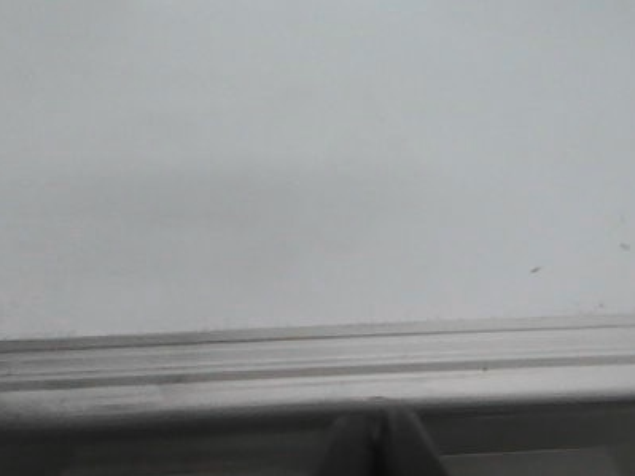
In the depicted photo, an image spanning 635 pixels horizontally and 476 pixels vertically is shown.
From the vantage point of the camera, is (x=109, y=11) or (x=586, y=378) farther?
(x=109, y=11)

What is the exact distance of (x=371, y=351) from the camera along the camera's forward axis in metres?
0.187

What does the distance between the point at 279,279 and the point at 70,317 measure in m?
0.051

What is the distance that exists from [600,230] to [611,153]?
0.067 ft

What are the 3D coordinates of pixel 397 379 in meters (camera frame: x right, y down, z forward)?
(0.019, 0.034, 0.184)

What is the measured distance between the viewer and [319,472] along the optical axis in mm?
94

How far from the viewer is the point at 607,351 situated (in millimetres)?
184

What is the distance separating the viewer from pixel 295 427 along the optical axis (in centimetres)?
20.1

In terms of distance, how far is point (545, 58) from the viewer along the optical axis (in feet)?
0.661

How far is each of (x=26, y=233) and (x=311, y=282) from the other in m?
0.071

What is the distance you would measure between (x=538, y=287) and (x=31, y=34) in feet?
0.469

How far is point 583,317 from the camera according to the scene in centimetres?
18.9

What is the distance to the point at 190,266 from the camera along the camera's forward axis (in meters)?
0.198

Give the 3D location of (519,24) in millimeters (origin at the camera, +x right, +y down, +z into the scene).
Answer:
(53, -56, 203)

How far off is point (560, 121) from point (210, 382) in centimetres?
11.0

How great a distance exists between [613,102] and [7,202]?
0.510 feet

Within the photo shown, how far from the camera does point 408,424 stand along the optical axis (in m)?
0.107

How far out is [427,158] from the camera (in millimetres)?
199

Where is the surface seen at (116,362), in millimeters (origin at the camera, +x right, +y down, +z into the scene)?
(-47, 30, 190)
